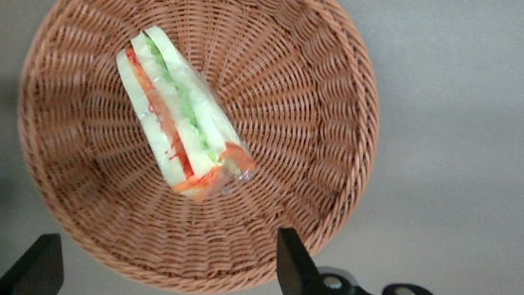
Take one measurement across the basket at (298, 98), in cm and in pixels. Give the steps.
Real size ≈ 28.8 cm
Opposite edges: (45, 203), (352, 23)
Size in pixels = √((352 - 45)² + (203 - 23)²) = 356 px
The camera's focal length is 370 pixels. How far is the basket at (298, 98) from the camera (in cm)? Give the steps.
Distance = focal length × real size / size in pixels = 370 × 28.8 / 356 = 29.9 cm
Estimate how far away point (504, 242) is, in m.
0.358
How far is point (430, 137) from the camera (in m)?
0.346
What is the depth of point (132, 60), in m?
0.294
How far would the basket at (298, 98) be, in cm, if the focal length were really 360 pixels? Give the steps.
Distance = focal length × real size / size in pixels = 360 × 28.8 / 356 = 29.1 cm
